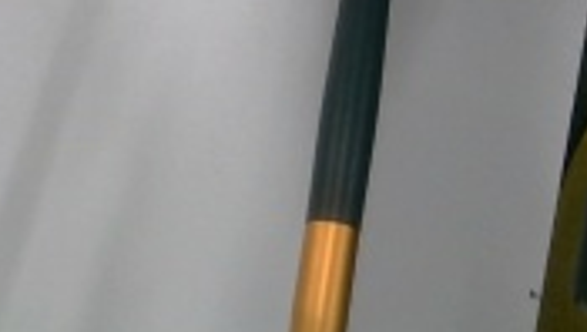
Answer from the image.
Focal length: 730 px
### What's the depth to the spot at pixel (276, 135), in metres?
~0.205m.

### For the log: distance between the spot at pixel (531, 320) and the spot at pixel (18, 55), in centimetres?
~15.6cm.

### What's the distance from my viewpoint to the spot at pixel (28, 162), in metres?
~0.186m.

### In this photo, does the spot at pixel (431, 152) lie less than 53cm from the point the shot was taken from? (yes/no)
Yes.

